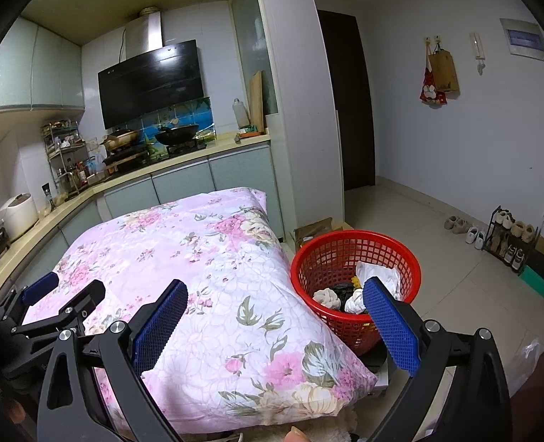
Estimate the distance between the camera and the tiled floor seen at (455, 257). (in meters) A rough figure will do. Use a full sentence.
The camera's distance to the tiled floor seen at (455, 257) comes out to 1.04 m.

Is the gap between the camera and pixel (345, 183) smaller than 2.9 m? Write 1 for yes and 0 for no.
1

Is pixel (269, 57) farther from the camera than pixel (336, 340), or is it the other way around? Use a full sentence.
Depth comparison of pixel (269, 57) and pixel (336, 340): the farther is pixel (269, 57).

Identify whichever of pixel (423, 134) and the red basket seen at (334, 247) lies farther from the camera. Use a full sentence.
When pixel (423, 134) and the red basket seen at (334, 247) are compared by camera distance, the farther is pixel (423, 134).

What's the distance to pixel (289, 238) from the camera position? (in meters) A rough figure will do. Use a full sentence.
Measured from the camera, pixel (289, 238) is 1.47 m away.

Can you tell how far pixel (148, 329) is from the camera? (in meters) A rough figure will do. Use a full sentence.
Looking through the camera, pixel (148, 329) is about 0.07 m away.

